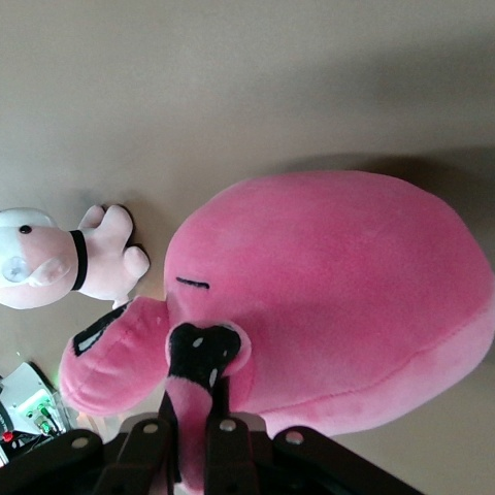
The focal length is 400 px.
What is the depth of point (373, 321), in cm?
17.2
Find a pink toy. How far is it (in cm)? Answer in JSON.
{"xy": [352, 288], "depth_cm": 17.7}
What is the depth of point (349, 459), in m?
0.10
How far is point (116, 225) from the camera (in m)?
0.48
